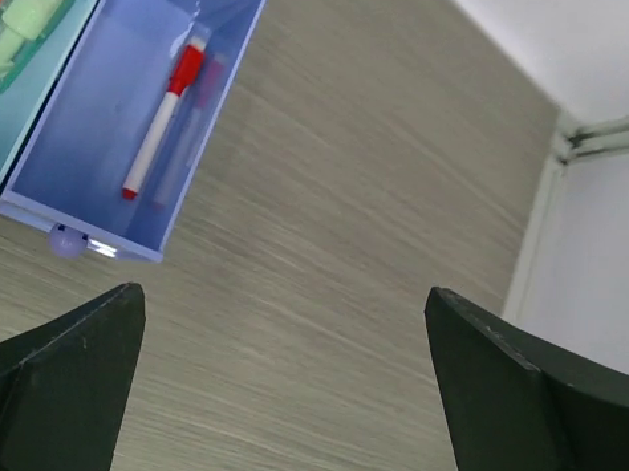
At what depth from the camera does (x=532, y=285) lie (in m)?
0.562

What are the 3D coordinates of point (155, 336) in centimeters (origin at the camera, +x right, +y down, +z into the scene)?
(-9.8, 6.2, 31.8)

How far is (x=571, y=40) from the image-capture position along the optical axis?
50.0 cm

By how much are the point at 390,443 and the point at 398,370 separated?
0.189ft

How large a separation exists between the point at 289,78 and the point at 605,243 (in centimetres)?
38.5

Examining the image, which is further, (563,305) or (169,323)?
(563,305)

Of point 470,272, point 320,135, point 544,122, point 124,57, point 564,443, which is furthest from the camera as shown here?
point 544,122

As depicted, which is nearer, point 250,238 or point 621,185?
point 250,238

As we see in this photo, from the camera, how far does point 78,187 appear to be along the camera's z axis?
0.293 meters

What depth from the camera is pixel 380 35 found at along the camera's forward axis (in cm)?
43.0

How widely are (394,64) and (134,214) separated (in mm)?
254

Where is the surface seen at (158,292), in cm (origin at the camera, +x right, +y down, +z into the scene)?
(-9.7, 3.6, 32.0)

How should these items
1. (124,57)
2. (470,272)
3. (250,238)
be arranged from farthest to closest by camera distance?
(470,272)
(250,238)
(124,57)

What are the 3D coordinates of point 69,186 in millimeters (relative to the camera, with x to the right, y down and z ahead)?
(-140, -28, 290)

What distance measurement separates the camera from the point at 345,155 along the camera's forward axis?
1.328 ft

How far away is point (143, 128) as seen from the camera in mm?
315

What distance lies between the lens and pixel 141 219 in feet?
0.961

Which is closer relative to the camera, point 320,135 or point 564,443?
point 564,443

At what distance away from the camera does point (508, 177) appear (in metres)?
0.514

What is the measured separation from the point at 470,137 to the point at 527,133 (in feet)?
0.287

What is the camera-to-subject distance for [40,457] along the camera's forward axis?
0.285 ft

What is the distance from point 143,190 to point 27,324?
100 millimetres

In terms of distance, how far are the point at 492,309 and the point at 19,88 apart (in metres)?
0.420
